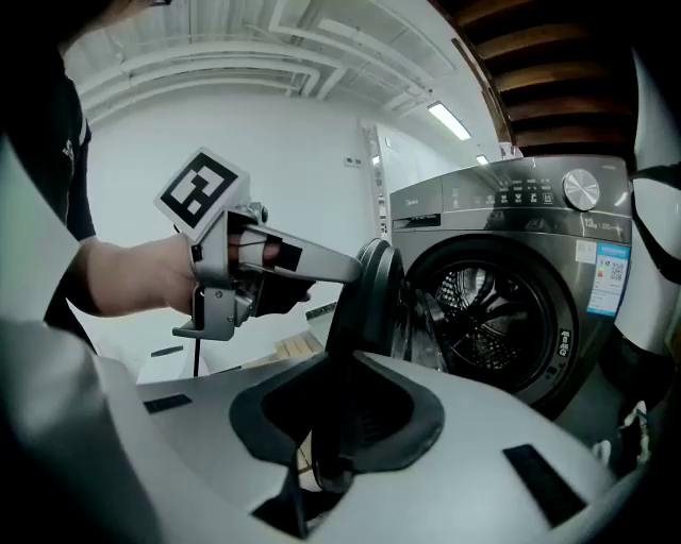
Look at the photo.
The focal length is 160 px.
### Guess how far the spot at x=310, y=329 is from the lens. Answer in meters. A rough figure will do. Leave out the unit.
1.4

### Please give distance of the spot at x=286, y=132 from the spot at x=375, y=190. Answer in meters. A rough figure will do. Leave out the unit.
1.1

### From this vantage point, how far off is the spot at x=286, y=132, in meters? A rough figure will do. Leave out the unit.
1.1

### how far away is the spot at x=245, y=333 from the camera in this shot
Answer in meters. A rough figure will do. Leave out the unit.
1.2

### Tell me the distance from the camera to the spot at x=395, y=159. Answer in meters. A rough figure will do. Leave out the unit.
1.6

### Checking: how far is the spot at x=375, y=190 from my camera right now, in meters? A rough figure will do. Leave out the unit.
1.6

